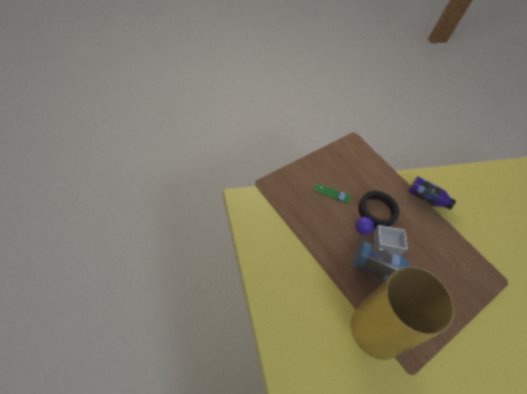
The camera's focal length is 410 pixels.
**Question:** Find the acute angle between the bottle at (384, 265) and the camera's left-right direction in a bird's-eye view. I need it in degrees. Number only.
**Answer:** 21

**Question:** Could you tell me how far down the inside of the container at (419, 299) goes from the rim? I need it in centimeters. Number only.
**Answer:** 18.1

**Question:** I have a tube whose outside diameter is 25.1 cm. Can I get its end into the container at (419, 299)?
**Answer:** No

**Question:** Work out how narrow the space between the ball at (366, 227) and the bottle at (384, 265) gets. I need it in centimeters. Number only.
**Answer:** 3.4

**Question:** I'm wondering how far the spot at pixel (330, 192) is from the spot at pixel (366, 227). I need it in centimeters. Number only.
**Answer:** 13.9

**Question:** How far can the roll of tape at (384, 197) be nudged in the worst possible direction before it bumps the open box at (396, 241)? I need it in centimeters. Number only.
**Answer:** 1.2

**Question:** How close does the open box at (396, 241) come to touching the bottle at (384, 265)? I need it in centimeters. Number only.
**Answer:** 1.4

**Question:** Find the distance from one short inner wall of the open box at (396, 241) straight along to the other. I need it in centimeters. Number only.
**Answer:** 6.2

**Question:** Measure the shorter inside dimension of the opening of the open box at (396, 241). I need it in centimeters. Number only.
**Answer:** 4.8

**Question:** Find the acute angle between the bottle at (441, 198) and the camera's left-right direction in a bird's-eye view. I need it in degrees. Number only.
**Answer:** 30

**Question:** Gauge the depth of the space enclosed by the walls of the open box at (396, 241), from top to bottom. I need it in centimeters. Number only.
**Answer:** 3.0

